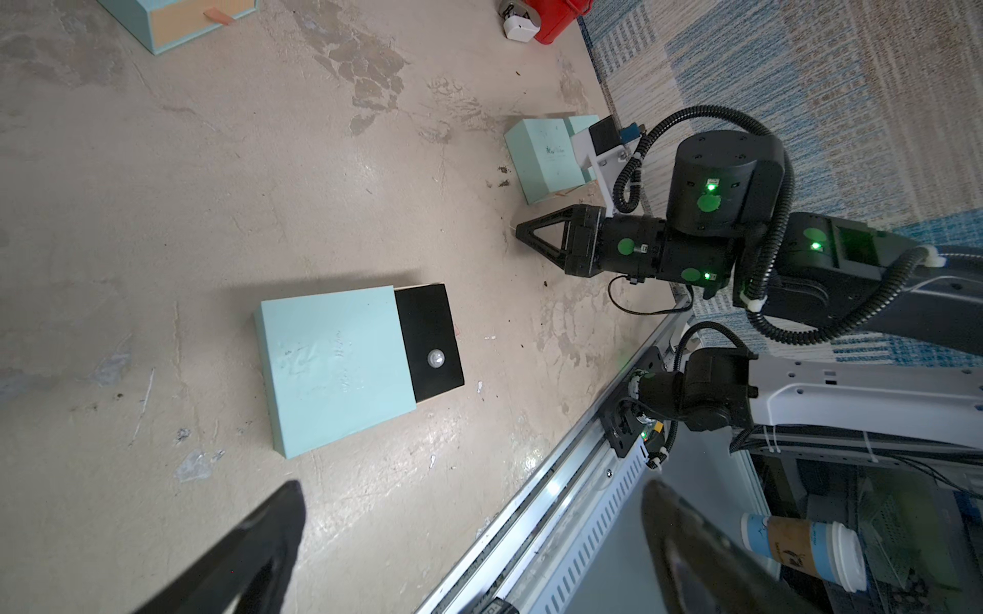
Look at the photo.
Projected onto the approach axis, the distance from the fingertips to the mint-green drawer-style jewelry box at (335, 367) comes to 0.121 meters.
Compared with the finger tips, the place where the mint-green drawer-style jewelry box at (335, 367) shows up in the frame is higher.
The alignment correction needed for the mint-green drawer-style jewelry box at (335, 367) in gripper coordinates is 0.092 meters to the left and 0.053 meters down.
